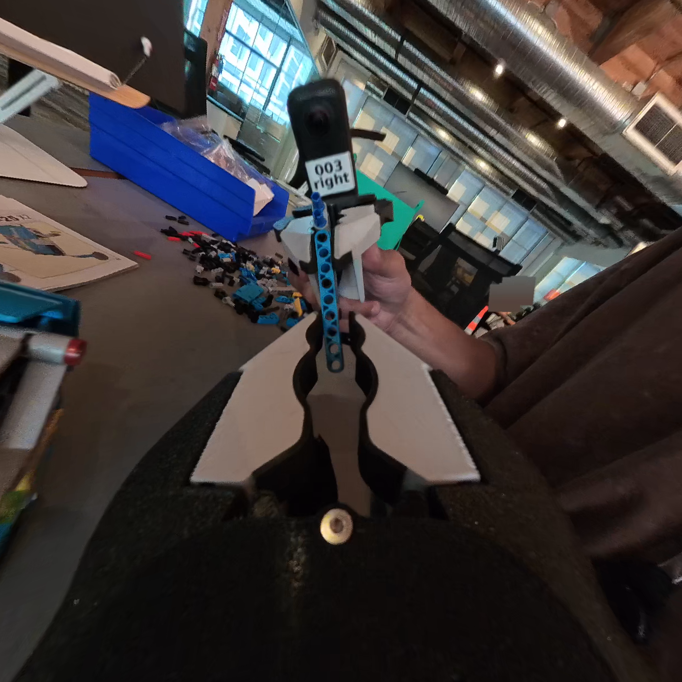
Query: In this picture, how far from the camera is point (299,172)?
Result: 2.989 meters or so.
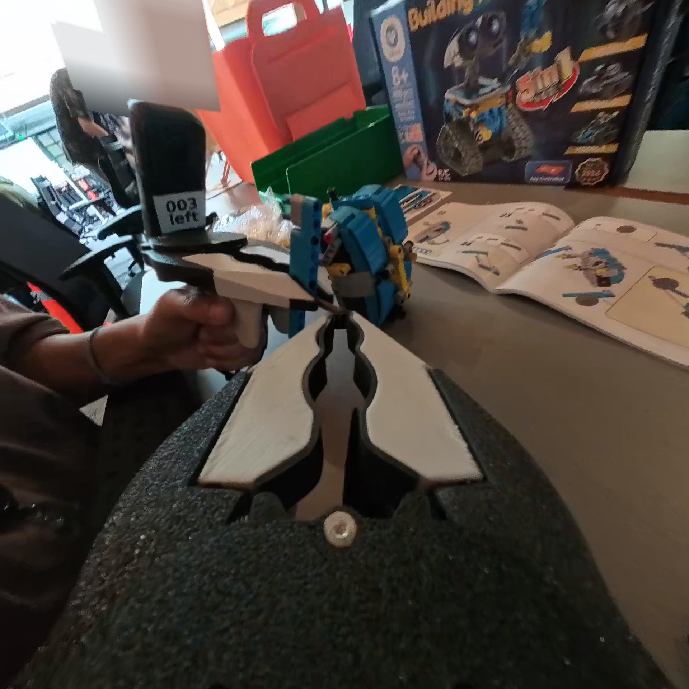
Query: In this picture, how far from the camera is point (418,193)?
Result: 0.493 meters or so.
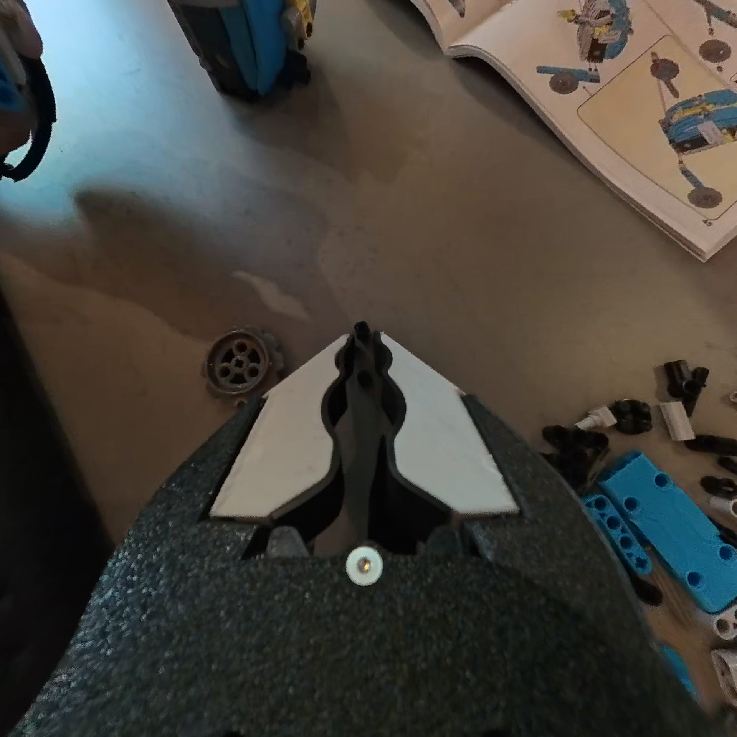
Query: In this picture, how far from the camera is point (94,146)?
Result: 0.194 meters or so.
